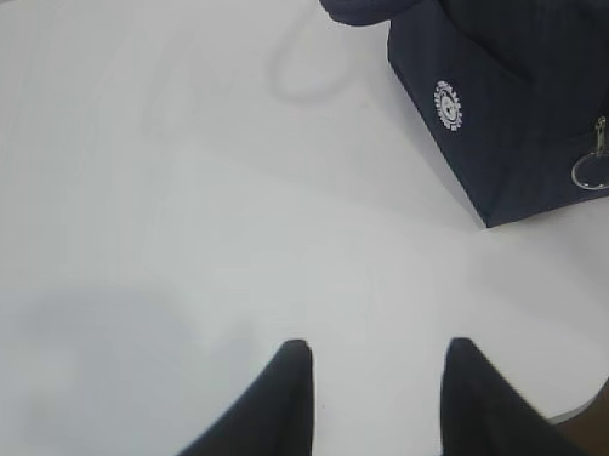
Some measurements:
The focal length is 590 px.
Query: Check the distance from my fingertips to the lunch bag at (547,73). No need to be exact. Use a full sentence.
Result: The gap between the jaw tips and the lunch bag at (547,73) is about 10 in.
